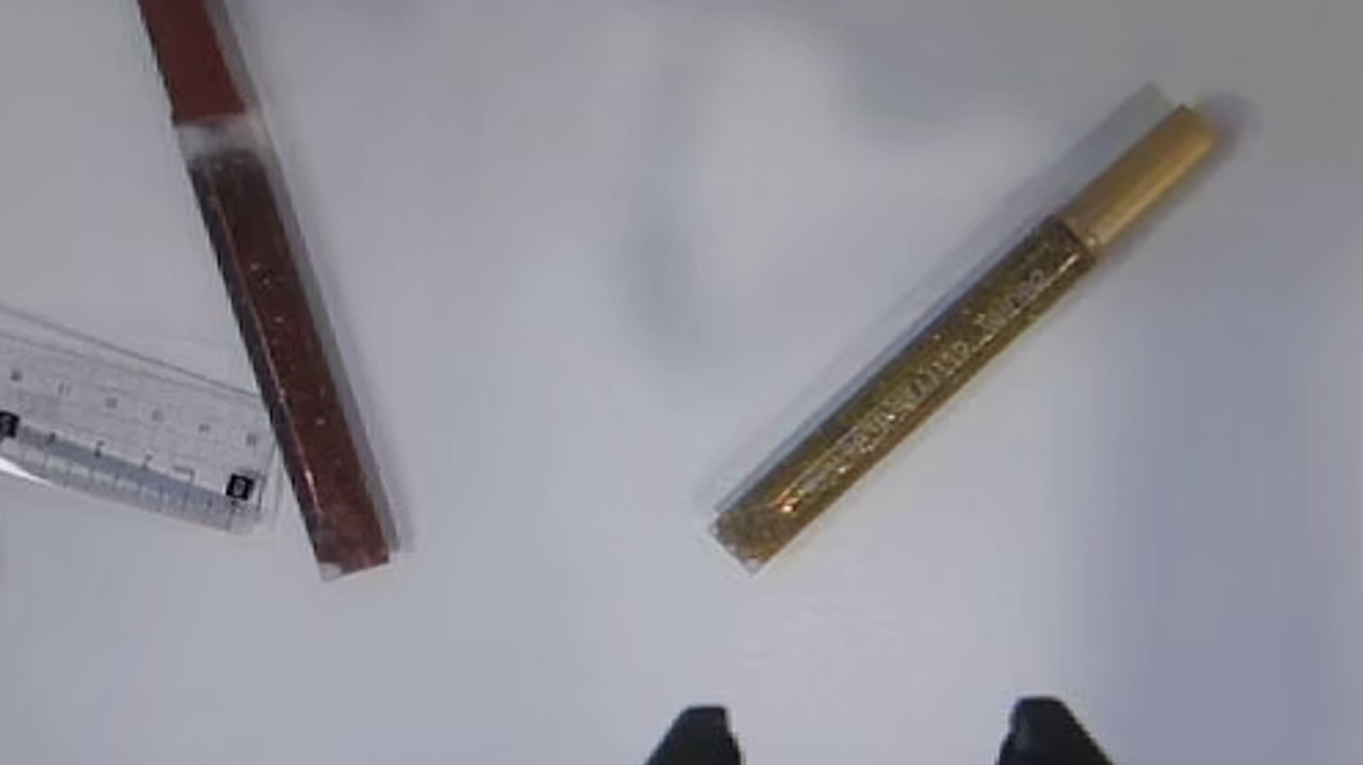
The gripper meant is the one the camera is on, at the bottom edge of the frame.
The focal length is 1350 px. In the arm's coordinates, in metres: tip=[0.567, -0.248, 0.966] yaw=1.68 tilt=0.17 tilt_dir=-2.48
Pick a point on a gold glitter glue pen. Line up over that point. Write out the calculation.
Gold glitter glue pen: at (1053, 257)
Spot straight below the gripper: (914, 362)
Error right in the picture: about 0.027 m
Error up in the picture: about 0.022 m
Picture right, in the arm's axes = (cos(yaw), sin(yaw)) = (cos(1.68), sin(1.68)) = (-0.109, 0.994)
Picture up, in the arm's axes = (-sin(yaw), cos(yaw)) = (-0.994, -0.109)
Move = error right * picture right + error up * picture up = 0.027 * (-0.109, 0.994) + 0.022 * (-0.994, -0.109) = (-0.025, 0.024) m
New position = tip + move = (0.567, -0.248) + (-0.025, 0.024) = (0.542, -0.224) m
Length of the move = sqrt((-0.025)^2 + 0.024^2) = 0.035 m
Lined up before moving (within 0.02 m)? 0.035 >= 0.02, so no
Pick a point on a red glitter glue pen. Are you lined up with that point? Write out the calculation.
Red glitter glue pen: at (227, 155)
Spot straight below the gripper: (914, 362)
Error right in the picture: about -0.144 m
Error up in the picture: about 0.040 m
Picture right, in the arm's axes = (cos(yaw), sin(yaw)) = (cos(1.68), sin(1.68)) = (-0.109, 0.994)
Picture up, in the arm's axes = (-sin(yaw), cos(yaw)) = (-0.994, -0.109)
Move = error right * picture right + error up * picture up = -0.144 * (-0.109, 0.994) + 0.040 * (-0.994, -0.109) = (-0.024, -0.147) m
New position = tip + move = (0.567, -0.248) + (-0.024, -0.147) = (0.543, -0.395) m
Length of the move = sqrt((-0.024)^2 + (-0.147)^2) = 0.149 m
Lined up (within 0.02 m)? 0.149 >= 0.02, so no
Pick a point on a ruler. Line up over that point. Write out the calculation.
Ruler: at (92, 416)
Spot straight below the gripper: (914, 362)
Error right in the picture: about -0.180 m
Error up in the picture: about -0.016 m
Picture right, in the arm's axes = (cos(yaw), sin(yaw)) = (cos(1.68), sin(1.68)) = (-0.109, 0.994)
Picture up, in the arm's axes = (-sin(yaw), cos(yaw)) = (-0.994, -0.109)
Move = error right * picture right + error up * picture up = -0.180 * (-0.109, 0.994) + (-0.016) * (-0.994, -0.109) = (0.036, -0.177) m
New position = tip + move = (0.567, -0.248) + (0.036, -0.177) = (0.603, -0.425) m
Length of the move = sqrt(0.036^2 + (-0.177)^2) = 0.181 m
Lined up before moving (within 0.02 m)? 0.181 >= 0.02, so no
